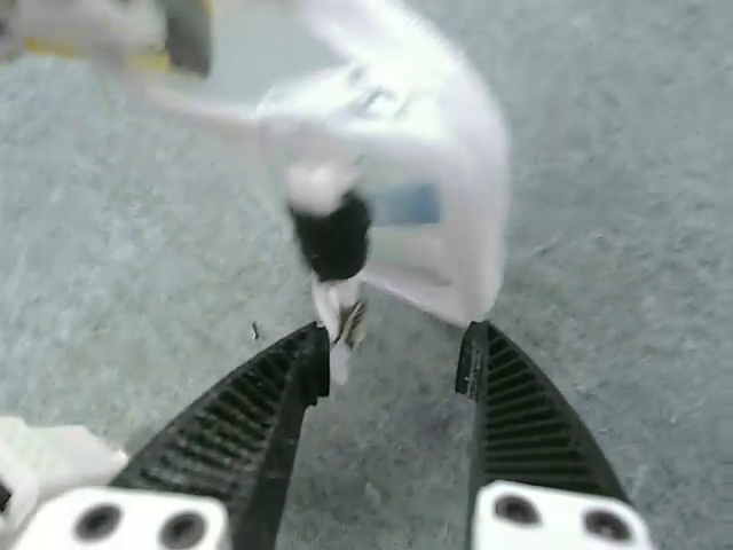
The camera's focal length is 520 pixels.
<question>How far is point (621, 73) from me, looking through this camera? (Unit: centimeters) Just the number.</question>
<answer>32.6</answer>
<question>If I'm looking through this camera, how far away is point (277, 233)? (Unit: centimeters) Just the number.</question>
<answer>31.9</answer>
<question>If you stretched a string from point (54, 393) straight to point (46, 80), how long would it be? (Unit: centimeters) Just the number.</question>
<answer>22.4</answer>
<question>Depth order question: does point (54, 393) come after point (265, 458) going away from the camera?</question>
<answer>yes</answer>
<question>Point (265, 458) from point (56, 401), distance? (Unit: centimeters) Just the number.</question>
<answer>26.6</answer>
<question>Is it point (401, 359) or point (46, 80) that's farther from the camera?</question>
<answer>point (46, 80)</answer>
